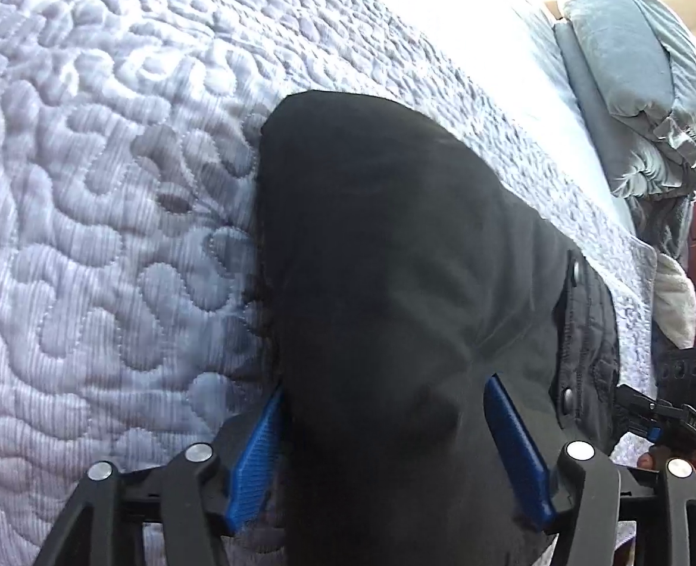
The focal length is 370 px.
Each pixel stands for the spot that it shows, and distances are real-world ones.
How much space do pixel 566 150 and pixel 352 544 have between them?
0.707 m

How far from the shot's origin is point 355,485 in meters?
0.107

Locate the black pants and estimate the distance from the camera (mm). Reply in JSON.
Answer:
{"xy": [400, 307], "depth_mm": 120}

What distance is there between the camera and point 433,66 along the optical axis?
329 millimetres

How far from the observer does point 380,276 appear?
0.124m

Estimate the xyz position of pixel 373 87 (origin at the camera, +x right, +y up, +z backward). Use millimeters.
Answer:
(16, 148, -248)

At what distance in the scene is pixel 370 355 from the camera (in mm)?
114

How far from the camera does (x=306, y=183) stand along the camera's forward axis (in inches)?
5.61

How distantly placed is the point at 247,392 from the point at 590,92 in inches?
41.75

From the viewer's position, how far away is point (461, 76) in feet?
1.193

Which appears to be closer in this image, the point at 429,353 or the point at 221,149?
the point at 429,353

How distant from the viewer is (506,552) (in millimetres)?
125

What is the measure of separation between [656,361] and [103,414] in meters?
1.300

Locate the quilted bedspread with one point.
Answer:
(66, 211)

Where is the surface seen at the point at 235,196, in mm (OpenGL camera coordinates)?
(-53, 40, -161)

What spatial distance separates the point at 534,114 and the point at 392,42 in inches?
13.83

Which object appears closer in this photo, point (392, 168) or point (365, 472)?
point (365, 472)

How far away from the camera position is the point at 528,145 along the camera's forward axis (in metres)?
0.447

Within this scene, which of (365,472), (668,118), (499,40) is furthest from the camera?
(668,118)
